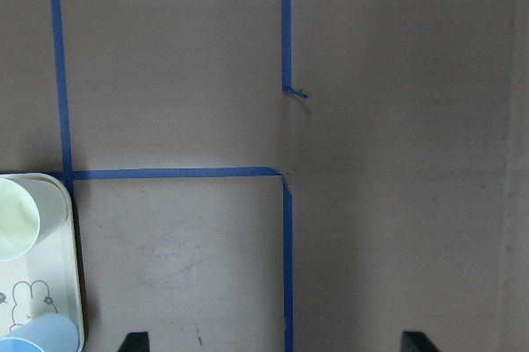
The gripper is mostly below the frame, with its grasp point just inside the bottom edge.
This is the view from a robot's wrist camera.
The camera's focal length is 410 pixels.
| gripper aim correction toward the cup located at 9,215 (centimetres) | left by 27.7, up by 0.1 |
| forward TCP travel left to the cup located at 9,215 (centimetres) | 29.7 |
